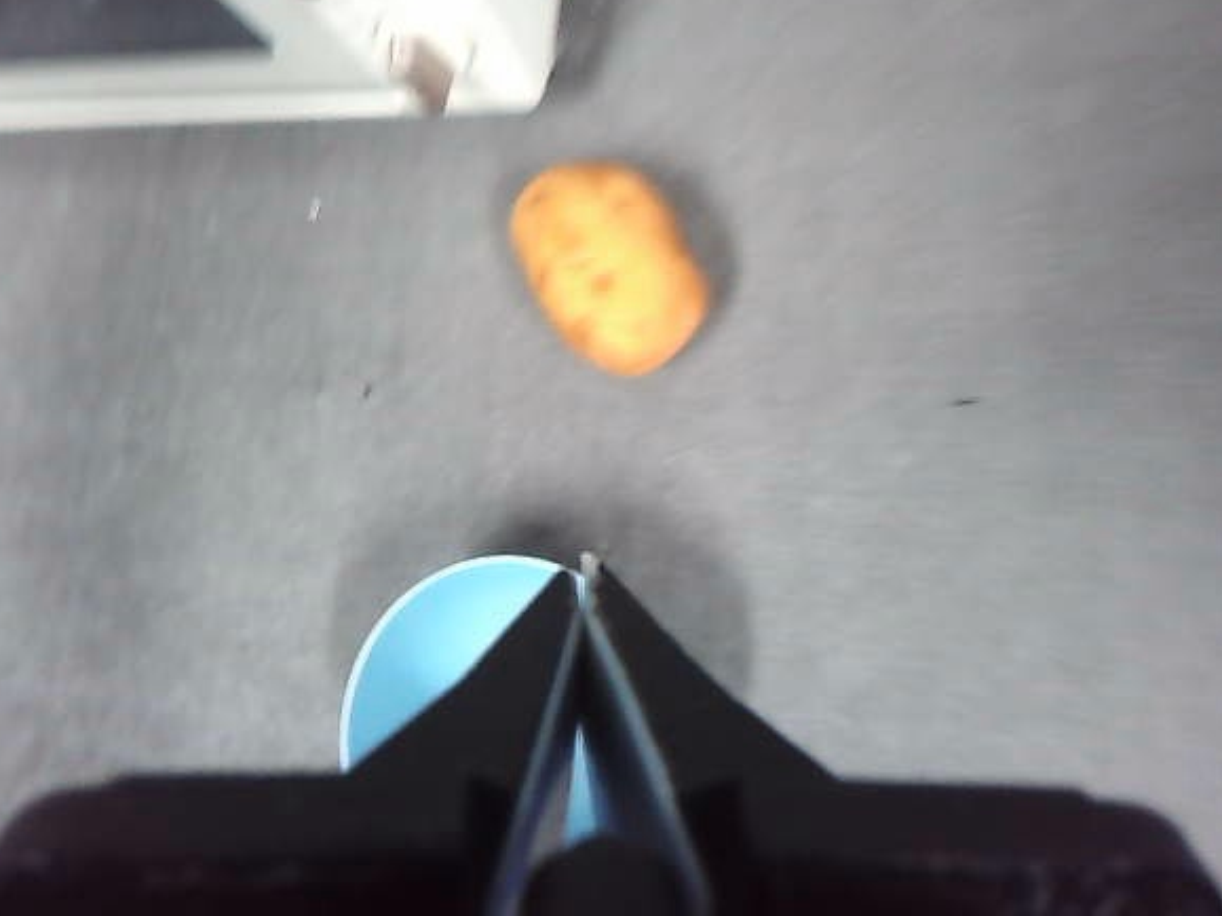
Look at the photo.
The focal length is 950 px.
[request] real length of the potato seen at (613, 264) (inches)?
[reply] 3.4 inches
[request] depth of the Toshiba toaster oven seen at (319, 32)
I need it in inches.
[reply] 14.2 inches
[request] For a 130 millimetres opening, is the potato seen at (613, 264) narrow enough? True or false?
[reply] true
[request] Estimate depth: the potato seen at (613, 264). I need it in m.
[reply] 0.345 metres
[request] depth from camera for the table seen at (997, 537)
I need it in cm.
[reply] 34.4 centimetres
